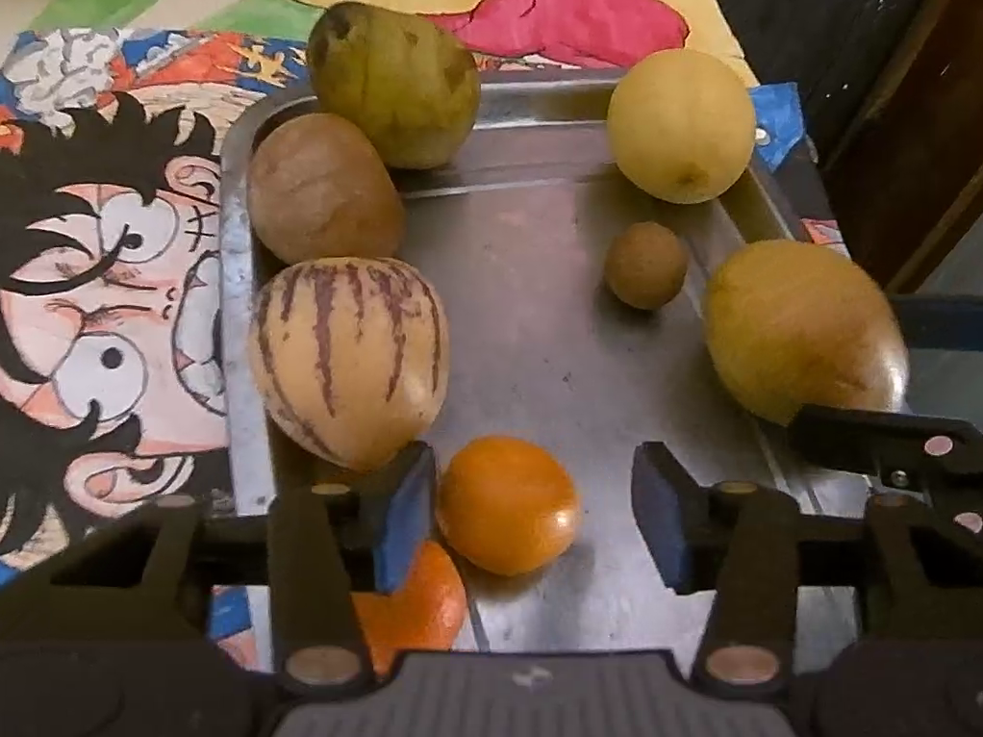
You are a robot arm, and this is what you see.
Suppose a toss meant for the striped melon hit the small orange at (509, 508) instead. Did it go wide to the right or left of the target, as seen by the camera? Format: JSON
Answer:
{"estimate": "right"}
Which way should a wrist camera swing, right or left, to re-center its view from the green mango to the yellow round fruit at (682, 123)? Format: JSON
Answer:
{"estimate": "right"}
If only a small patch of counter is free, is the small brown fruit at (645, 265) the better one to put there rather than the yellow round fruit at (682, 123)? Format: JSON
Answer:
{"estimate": "yes"}
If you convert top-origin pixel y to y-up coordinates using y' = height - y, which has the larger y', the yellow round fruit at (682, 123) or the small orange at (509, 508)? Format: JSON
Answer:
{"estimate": "the yellow round fruit"}
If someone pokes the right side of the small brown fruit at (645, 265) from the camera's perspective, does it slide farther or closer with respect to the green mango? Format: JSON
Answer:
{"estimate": "closer"}
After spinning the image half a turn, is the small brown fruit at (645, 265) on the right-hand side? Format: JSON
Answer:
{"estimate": "no"}
